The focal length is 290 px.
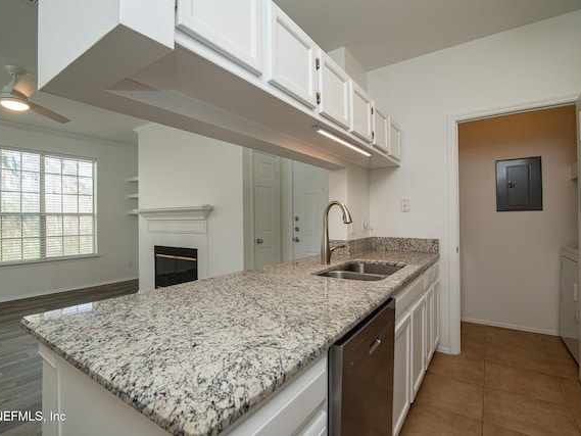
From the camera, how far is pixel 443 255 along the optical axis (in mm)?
2606

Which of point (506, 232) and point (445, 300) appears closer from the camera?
point (445, 300)

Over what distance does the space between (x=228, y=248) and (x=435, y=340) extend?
2291 mm

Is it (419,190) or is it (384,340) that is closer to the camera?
(384,340)

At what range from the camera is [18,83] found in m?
2.31

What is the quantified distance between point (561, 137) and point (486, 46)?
129 centimetres

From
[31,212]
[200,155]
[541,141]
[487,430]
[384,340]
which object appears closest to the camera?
[384,340]

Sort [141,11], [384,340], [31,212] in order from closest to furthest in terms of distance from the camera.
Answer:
[141,11] → [384,340] → [31,212]

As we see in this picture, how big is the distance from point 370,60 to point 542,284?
2.78 metres

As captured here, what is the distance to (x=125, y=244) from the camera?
5.66 meters

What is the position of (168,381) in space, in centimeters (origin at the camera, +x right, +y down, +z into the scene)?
(-24, 32, 57)

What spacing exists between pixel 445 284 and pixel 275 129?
2.09 m

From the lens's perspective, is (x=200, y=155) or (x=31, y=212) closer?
(x=200, y=155)

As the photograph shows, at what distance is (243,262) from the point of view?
3339mm

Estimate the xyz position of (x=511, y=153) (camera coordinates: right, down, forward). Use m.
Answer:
(2.31, -0.67, 3.16)

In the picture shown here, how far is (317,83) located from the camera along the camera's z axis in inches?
55.5

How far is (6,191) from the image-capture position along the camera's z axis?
4324 mm

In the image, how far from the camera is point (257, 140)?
1499mm

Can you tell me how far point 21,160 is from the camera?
4472 mm

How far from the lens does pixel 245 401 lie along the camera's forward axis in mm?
521

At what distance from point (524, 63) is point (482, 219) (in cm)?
158

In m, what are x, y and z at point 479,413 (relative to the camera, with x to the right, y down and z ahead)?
(1.15, 1.20, 1.84)

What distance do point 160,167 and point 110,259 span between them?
2405mm
